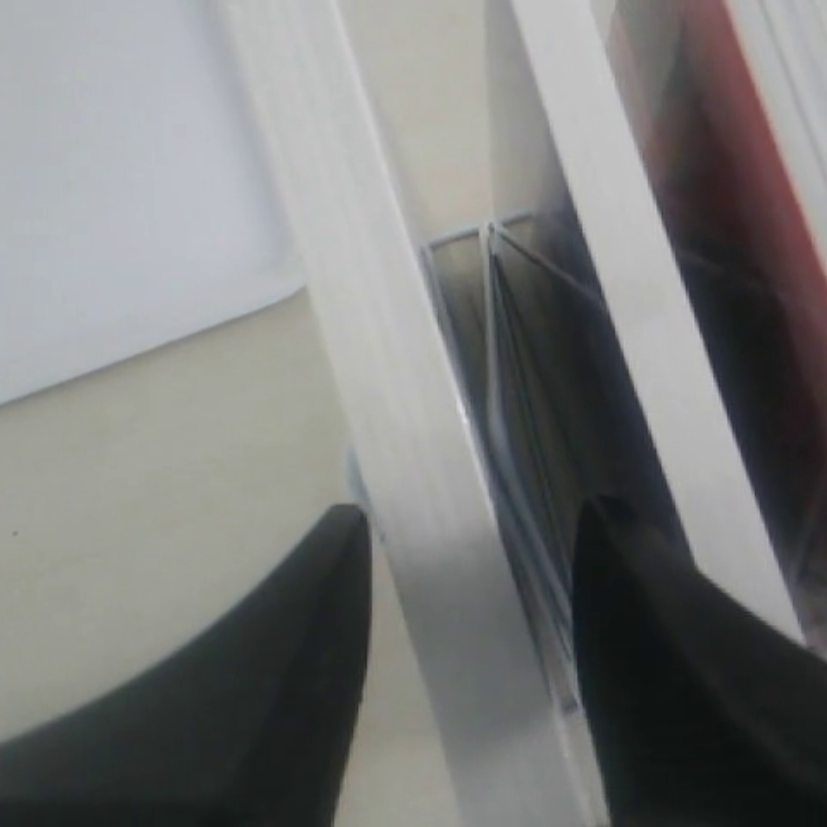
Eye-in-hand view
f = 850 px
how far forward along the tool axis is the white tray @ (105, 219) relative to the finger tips roughly 26.4 centimetres
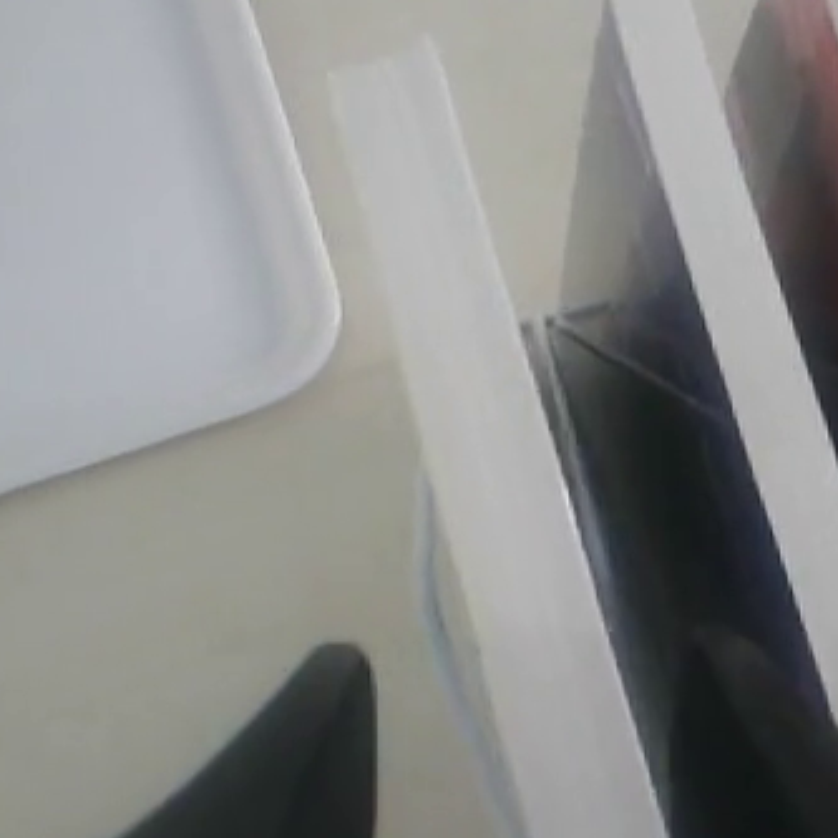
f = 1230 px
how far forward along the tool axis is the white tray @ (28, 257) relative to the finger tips roughly 30.3 centimetres
